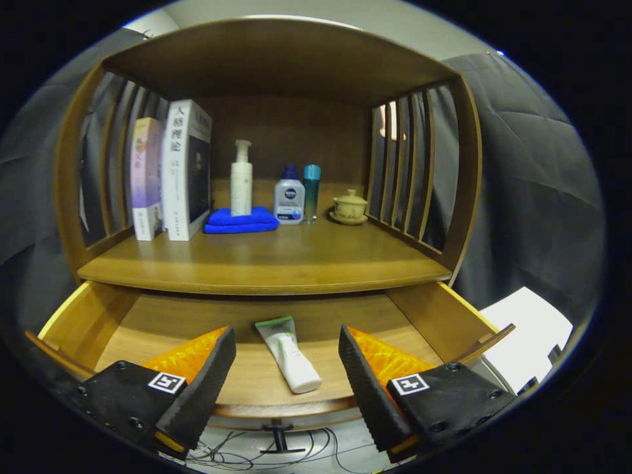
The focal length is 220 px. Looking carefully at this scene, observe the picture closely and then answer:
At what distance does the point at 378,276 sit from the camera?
251 millimetres

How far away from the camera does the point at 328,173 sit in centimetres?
54.6

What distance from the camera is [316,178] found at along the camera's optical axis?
44.5 cm

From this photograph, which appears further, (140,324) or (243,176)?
(243,176)

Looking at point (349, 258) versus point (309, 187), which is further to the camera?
point (309, 187)

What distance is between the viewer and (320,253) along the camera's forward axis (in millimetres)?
311

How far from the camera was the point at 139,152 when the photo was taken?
232 millimetres

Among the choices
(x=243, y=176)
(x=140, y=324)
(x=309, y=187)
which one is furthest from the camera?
(x=309, y=187)

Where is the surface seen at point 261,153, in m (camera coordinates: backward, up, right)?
(-0.485, 0.238, -0.130)

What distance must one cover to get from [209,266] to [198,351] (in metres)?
0.158

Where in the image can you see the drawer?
(288, 316)

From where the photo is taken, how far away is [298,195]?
42.7 cm

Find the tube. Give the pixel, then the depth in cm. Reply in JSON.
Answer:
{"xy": [288, 355], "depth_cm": 20.9}

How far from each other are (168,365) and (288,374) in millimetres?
159

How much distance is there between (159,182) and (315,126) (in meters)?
0.402

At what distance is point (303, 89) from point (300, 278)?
49.7 cm

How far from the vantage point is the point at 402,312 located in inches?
13.43

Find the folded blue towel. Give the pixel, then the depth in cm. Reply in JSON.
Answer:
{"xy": [240, 220], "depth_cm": 36.5}

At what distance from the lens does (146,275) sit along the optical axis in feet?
0.613

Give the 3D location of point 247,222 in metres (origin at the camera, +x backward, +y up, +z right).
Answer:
(-0.370, 0.030, -0.122)
